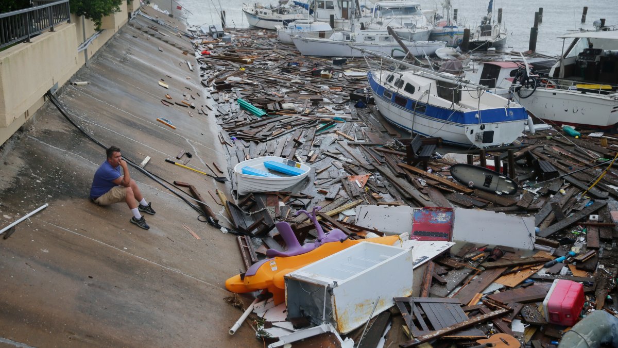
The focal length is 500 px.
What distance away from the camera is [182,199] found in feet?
44.2

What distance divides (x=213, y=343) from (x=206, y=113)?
728 inches

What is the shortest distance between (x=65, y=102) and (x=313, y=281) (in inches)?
426

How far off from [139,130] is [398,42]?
72.7 ft

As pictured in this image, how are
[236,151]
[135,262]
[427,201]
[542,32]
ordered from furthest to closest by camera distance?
[542,32] > [236,151] > [427,201] > [135,262]

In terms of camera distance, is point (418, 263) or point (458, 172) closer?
point (418, 263)

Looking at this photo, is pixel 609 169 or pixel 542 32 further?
pixel 542 32

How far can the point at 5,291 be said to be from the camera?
7375mm

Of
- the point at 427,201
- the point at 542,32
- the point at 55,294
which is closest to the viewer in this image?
the point at 55,294

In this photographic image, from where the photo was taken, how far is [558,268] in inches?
478

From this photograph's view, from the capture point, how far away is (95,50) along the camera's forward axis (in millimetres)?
22094

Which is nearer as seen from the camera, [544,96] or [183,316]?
[183,316]

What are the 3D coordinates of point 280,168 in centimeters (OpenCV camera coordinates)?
(-102, -18, 1784)

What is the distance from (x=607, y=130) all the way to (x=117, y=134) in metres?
22.1

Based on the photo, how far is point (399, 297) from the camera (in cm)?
984

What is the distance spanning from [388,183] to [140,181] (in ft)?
29.8

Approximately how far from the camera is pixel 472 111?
845 inches

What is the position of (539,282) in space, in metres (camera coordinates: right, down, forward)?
(5.39, 2.54, 11.66)

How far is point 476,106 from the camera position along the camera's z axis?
23.1m

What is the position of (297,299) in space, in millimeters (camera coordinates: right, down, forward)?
(-207, 2234, 8914)

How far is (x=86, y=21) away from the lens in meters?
20.2

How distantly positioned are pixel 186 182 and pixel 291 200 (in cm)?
370

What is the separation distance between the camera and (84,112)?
50.3ft
